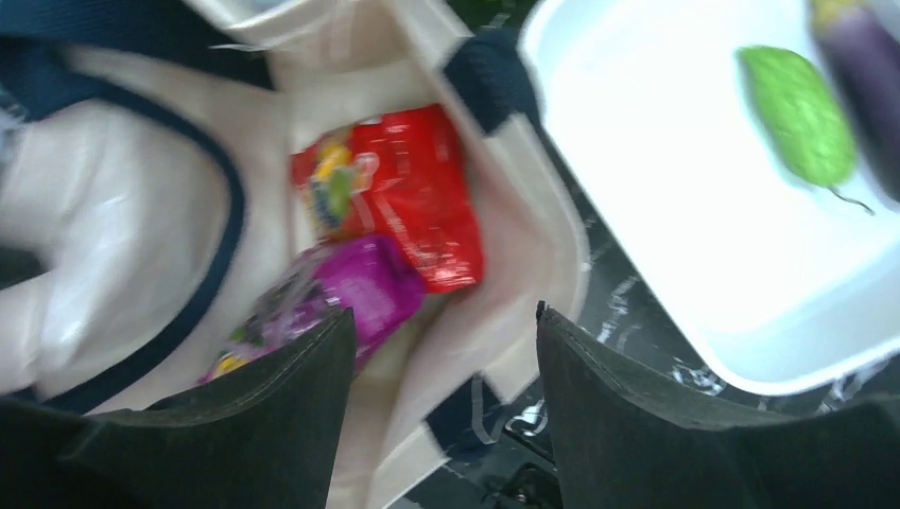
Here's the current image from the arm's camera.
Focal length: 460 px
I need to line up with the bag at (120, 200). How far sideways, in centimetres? For the bag at (120, 200): 16.6 centimetres left.
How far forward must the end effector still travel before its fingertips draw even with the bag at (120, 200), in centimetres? 9.9 centimetres ahead.
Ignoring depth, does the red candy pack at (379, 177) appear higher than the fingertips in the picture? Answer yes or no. Yes.
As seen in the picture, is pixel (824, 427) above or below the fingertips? Pixel (824, 427) appears below the fingertips in the picture.
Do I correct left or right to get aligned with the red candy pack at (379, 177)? My answer: left.
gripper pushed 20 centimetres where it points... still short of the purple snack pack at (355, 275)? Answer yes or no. No.
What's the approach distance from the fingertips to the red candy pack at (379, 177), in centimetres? Approx. 16.1 centimetres.
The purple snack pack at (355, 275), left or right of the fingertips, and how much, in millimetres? My estimate is 53 millimetres left.
